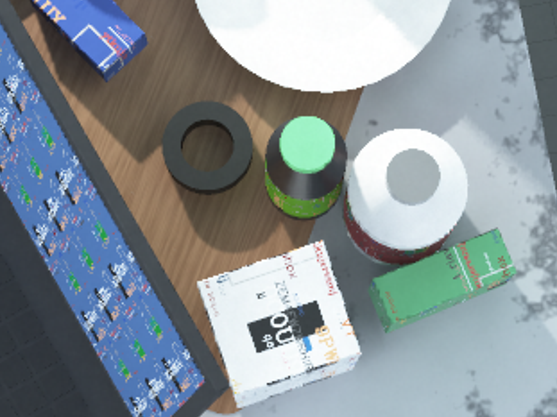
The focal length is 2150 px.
### Find the distance between the box at (441, 280) and the camera.
It's roughly 1.25 m from the lens.

### Tell me by how much the spot at (556, 142) is farther from the camera than the spot at (240, 151).
Approximately 0.73 m.

### Quick check: how far is the box at (441, 280) from the bottle at (403, 197)?
Close to 0.09 m.

### Check whether the distance from the camera to the bottle at (403, 197) is below 0.68 m. Yes or no?
no

### camera to the spot at (61, 2) distance pls
It's roughly 1.31 m from the lens.

### Depth of the spot at (303, 382) from the viewer?
Its depth is about 1.26 m.

### How much distance separates the camera from the spot at (452, 210)?
Looks like 1.21 m.

### What distance separates the spot at (215, 416) from the camera?
I'd say 1.30 m.

